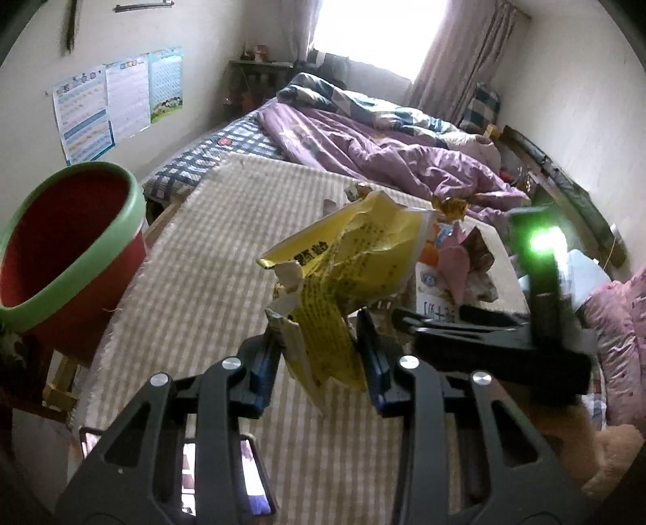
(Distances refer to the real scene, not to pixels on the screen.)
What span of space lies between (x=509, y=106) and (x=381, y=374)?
3.00 meters

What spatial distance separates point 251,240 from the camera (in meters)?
0.27

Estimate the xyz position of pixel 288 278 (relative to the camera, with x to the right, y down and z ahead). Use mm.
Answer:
(-13, 10, 97)

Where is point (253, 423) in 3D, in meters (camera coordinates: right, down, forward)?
(-0.050, 0.126, 0.147)

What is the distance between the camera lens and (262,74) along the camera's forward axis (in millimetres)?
2142

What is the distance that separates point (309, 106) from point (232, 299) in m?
1.57

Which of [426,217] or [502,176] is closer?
[426,217]

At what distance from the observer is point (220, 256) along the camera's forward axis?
240 millimetres

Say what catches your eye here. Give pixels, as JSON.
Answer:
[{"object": "window", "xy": [375, 36]}, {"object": "green light", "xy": [542, 242]}]

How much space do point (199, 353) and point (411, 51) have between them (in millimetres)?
2935

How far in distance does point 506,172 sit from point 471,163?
75.2 cm

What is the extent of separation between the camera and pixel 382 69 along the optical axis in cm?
205.7

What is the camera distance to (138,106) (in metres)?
1.11

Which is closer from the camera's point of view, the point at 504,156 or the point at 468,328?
the point at 468,328

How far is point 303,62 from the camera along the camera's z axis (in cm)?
200.7

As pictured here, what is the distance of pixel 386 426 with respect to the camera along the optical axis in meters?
0.16

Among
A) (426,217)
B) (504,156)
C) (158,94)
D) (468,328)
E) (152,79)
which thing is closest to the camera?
(426,217)

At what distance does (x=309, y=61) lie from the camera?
6.775 ft
